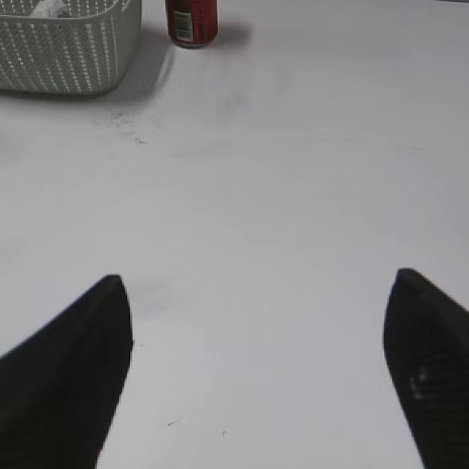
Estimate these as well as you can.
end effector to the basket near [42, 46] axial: 35 centimeters.
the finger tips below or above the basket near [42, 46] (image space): Below.
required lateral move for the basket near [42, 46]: Left.
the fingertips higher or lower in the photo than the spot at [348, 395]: Higher.
